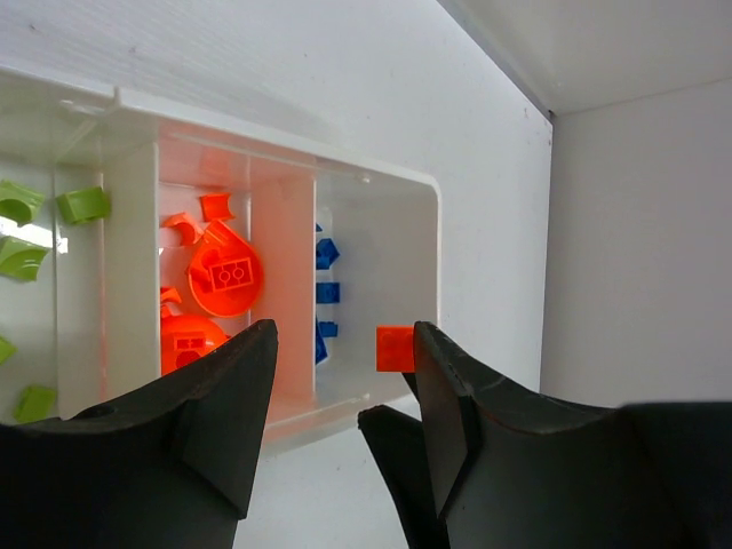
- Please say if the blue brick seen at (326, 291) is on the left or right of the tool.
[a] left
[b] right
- [a]
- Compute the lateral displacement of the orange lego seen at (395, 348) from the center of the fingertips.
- 0.015 m right.
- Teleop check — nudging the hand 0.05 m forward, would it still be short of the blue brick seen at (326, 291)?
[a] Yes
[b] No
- [a]
